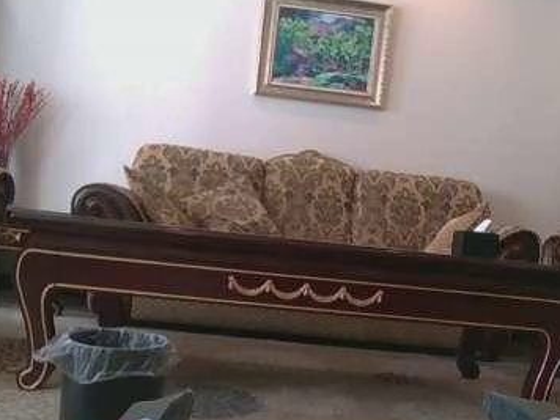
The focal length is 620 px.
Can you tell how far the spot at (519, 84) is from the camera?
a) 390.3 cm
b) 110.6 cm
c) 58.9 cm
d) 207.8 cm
a) 390.3 cm
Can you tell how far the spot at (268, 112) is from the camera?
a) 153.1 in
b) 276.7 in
a) 153.1 in
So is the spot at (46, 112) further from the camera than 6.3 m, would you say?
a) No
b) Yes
a) No
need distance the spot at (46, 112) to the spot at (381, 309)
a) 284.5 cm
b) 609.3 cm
a) 284.5 cm
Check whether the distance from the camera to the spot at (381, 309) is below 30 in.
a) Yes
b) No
b) No
